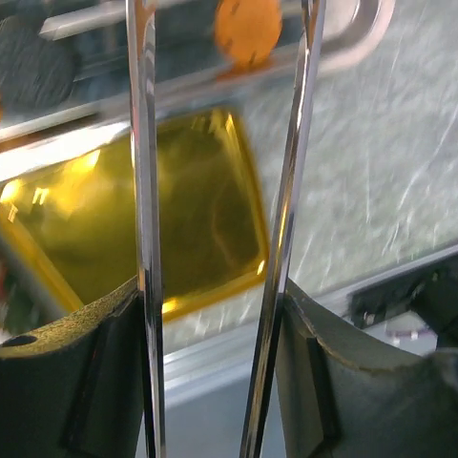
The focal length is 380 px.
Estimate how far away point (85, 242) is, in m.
0.286
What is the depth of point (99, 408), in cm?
8.1
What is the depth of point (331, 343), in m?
0.077
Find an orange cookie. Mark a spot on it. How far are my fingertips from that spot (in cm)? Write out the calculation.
Where the fingertips would meet: at (215, 275), depth ≈ 14.9 cm
Orange cookie: at (247, 24), depth ≈ 22.3 cm
Forward = object depth - fingertip depth = 22.3 - 14.9 = 7.4 cm
Right of the fingertips ≈ 1.6 cm
Down from the fingertips ≈ -14.2 cm
Straight-line distance = √(forward² + right² + down²) = √(7.4² + 1.6² + (-14.2)²) = 16.1 cm
